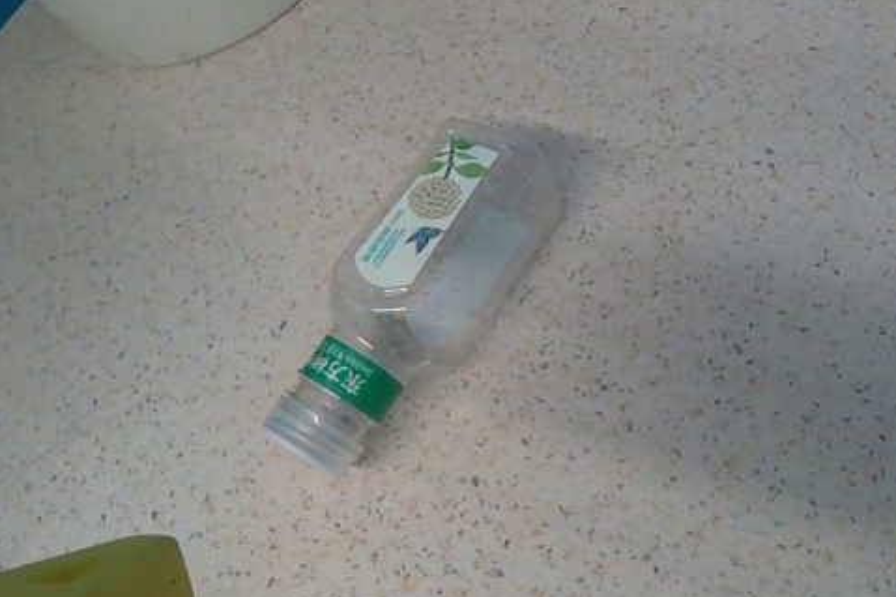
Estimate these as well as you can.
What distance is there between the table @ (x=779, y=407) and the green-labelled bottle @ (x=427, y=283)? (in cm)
The table @ (x=779, y=407) and the green-labelled bottle @ (x=427, y=283) sit about 15.1 cm from each other.
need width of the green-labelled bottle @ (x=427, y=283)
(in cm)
A gripper closing on the green-labelled bottle @ (x=427, y=283) needs an opening of about 7.1 cm.
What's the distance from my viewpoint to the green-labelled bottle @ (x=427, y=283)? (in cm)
The camera sees the green-labelled bottle @ (x=427, y=283) at a depth of 30.5 cm.
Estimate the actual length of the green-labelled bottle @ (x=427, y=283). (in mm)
Along its longest axis, the green-labelled bottle @ (x=427, y=283) measures 167 mm.
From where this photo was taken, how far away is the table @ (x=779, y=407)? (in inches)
The depth of the table @ (x=779, y=407) is 11.5 in.
